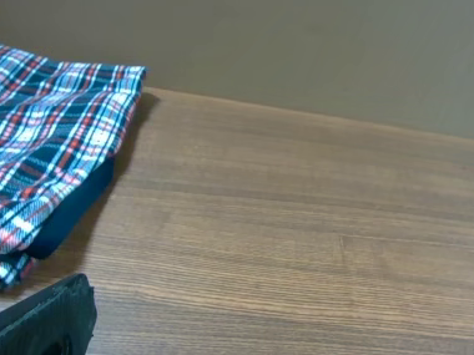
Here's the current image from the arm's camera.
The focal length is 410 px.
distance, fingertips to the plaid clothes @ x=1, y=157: 14.6in
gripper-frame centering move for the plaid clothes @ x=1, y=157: left by 10.3in, then down by 3.6in
